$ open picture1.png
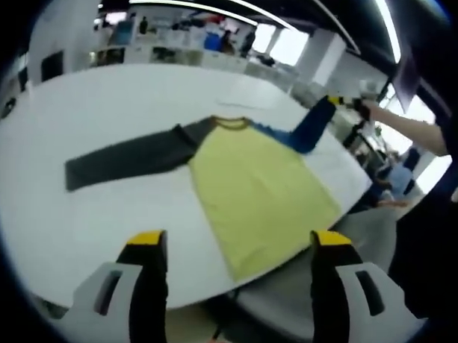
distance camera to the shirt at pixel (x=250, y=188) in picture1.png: 0.35 m
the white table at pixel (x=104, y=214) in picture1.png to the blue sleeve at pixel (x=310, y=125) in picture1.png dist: 0.65 m
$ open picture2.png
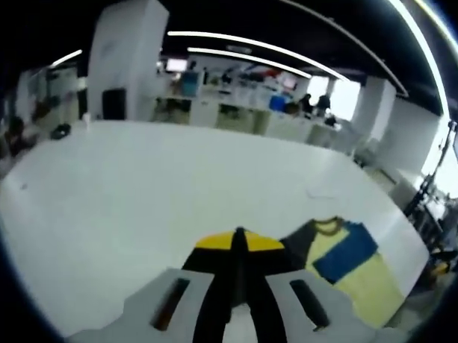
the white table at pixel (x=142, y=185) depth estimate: 0.45 m
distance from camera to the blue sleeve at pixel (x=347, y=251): 0.33 m
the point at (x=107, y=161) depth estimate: 0.51 m
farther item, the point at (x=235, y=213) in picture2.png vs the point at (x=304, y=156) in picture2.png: The point at (x=304, y=156) in picture2.png
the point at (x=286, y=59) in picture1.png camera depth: 4.20 m
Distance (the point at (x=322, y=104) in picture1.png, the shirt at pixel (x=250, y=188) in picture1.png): 0.41 m
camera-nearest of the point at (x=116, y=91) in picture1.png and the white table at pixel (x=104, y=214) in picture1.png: The white table at pixel (x=104, y=214) in picture1.png
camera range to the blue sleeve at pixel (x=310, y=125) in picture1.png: 0.51 m
